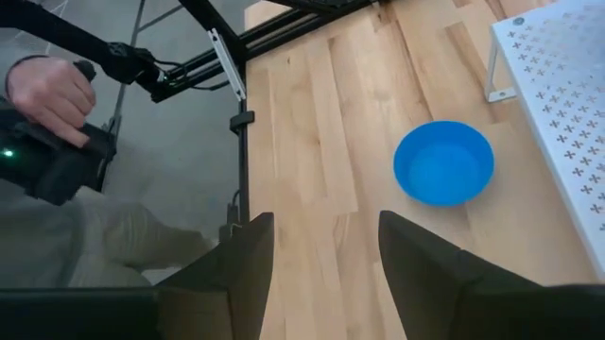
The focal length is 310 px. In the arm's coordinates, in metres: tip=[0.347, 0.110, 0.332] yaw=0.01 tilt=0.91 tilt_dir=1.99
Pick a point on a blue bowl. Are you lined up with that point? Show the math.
Blue bowl: at (444, 154)
Where the gripper would land if lowered vertically: (429, 293)
Error right in the image ≈ 0.051 m
Error up in the image ≈ 0.185 m
Image right, in the arm's axes = (cos(yaw), sin(yaw)) = (cos(0.01), sin(0.01)) = (1.000, 0.010)
Image up, in the arm's axes = (-sin(yaw), cos(yaw)) = (-0.010, 1.000)
Move = error right × image right + error up × image up = 0.051 × (1.000, 0.010) + 0.185 × (-0.010, 1.000) = (0.049, 0.186) m
Goal = tip + move = (0.347, 0.110) + (0.049, 0.186) = (0.396, 0.296) m
Length of the move = √(0.049² + 0.186²) = 0.192 m
Lined up (within 0.02 m)? 0.192 ≥ 0.02, so no
